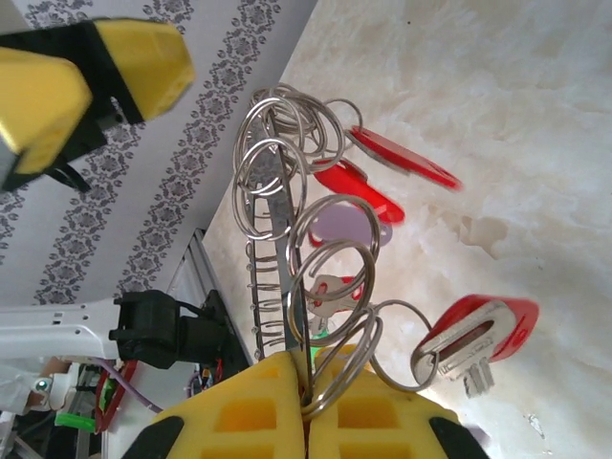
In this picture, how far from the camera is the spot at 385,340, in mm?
322 millimetres.

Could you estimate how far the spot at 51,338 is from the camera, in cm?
42.7 centimetres.

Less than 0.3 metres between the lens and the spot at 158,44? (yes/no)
Yes.

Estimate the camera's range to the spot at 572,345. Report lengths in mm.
216 millimetres.

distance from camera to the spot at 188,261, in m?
0.782 metres.

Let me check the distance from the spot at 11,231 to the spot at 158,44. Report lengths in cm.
63.6 centimetres.

